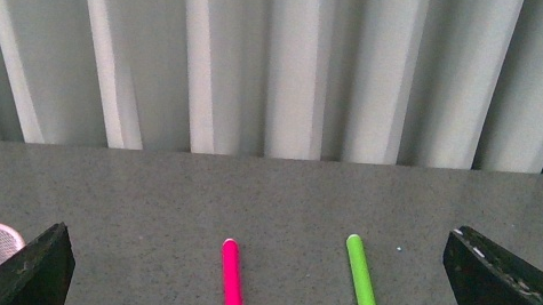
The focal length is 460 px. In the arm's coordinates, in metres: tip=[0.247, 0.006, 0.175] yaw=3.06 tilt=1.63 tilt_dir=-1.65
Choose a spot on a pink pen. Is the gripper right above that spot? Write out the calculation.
Pink pen: at (231, 269)
Spot straight below the gripper: below the image
Error right in the image ≈ 0.001 m
Error up in the image ≈ 0.255 m
Image right, in the arm's axes = (cos(yaw), sin(yaw)) = (cos(3.06), sin(3.06)) = (-0.997, 0.082)
Image up, in the arm's axes = (-sin(yaw), cos(yaw)) = (-0.082, -0.997)
Move = error right · image right + error up · image up = 0.001 · (-0.997, 0.082) + 0.255 · (-0.082, -0.997) = (-0.022, -0.254) m
New position = tip + move = (0.247, 0.006) + (-0.022, -0.254) = (0.225, -0.248) m
Length of the move = √((-0.022)² + (-0.254)²) = 0.255 m
Lined up (within 0.02 m)? 0.255 ≥ 0.02, so no
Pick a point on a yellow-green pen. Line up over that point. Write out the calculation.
Yellow-green pen: at (361, 274)
Spot straight below the gripper: below the image
Error right in the image ≈ 0.124 m
Error up in the image ≈ 0.244 m
Image right, in the arm's axes = (cos(yaw), sin(yaw)) = (cos(3.06), sin(3.06)) = (-0.997, 0.082)
Image up, in the arm's axes = (-sin(yaw), cos(yaw)) = (-0.082, -0.997)
Move = error right · image right + error up · image up = 0.124 · (-0.997, 0.082) + 0.244 · (-0.082, -0.997) = (-0.144, -0.233) m
New position = tip + move = (0.247, 0.006) + (-0.144, -0.233) = (0.103, -0.227) m
Length of the move = √((-0.144)² + (-0.233)²) = 0.274 m
Lined up already (within 0.02 m)? 0.274 ≥ 0.02, so no
